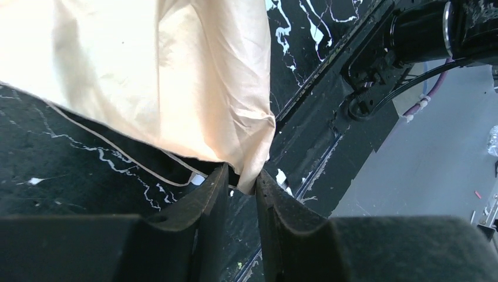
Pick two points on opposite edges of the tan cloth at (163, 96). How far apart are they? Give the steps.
Physical size ≈ 13.0 cm
Endpoints: (38, 96), (268, 96)
Apparent size = 268 - 38 = 230 px
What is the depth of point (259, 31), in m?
0.14
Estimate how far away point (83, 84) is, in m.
0.15
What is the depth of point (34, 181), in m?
0.15
